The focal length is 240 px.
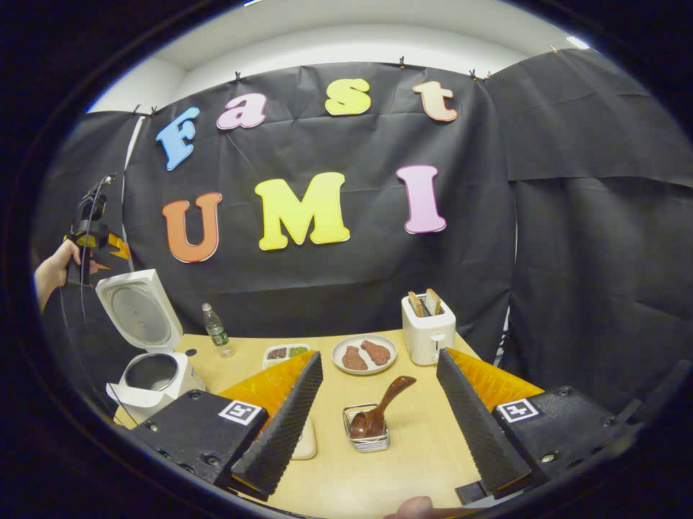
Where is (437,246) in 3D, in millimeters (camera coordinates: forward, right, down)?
(884, 363, -63)

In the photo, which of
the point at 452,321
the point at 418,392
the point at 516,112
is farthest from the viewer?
the point at 516,112

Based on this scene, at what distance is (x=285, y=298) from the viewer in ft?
2.934

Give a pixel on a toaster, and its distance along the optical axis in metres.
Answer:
(426, 331), 0.527 metres

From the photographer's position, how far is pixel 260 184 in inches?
33.91

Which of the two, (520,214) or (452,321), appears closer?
(452,321)

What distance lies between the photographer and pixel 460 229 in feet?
2.879

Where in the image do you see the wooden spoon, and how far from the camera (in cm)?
(382,407), 32.5 cm

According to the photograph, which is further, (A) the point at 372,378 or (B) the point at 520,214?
(B) the point at 520,214

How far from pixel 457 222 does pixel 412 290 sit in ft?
1.236

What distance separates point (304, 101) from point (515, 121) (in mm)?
1017

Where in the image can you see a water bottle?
(216, 331)

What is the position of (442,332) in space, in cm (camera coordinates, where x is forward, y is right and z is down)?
(52.2, 23.7, 21.1)

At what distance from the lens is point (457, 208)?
2.858 ft

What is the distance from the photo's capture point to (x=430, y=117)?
84.0 cm

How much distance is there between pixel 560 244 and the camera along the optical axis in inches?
23.95

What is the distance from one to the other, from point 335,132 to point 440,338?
3.091 ft

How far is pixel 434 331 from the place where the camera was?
523 mm

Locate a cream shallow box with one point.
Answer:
(307, 447)

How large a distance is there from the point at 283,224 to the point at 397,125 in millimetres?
688

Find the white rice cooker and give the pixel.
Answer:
[154,378]

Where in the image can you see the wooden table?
(411, 447)

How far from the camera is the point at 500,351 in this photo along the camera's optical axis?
3.051 feet
